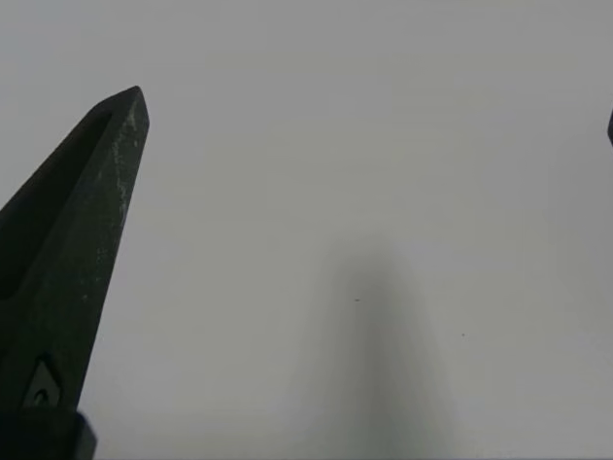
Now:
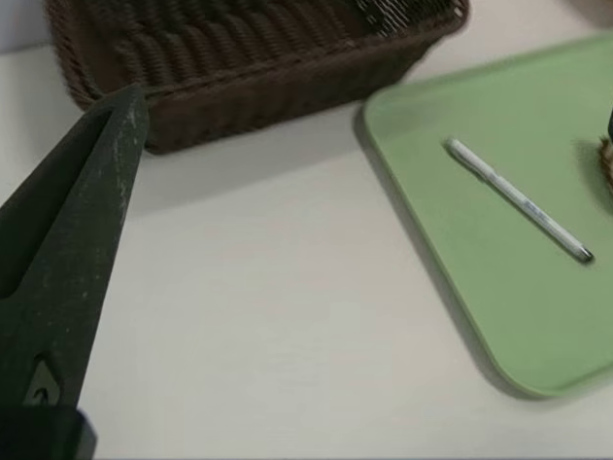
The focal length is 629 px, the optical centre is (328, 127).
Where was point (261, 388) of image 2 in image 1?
[477, 25]
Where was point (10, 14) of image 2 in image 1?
out of view
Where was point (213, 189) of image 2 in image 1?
out of view
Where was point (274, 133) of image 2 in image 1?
out of view
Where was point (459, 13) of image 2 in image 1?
out of view
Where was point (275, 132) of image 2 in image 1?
out of view
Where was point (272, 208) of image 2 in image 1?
out of view
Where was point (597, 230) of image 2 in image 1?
out of view
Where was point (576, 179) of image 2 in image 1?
out of view
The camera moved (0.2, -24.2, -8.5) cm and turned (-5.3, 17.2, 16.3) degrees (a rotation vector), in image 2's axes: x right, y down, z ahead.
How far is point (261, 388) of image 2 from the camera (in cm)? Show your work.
In image 1: (477, 25)
Lens distortion: small
Without the rotation = (477, 25) rotated by (5.3, -17.2, -16.3) degrees = (246, -44)
Shift in y = -44 - 388 = -432 px
Pixels from centre = -44 - 127 = -171 px
Depth = (focal length * move down - pixels from centre * move ahead) / shift = (629 * (-24.2) - (-171) * (-8.5)) / (-432) = (-15221.8 - 1453.5) / (-432) = -16675.3 / (-432) = 38.6 cm
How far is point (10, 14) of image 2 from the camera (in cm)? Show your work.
In image 1: out of view, so can't triangulate
Depth by eye: about 54.0 cm
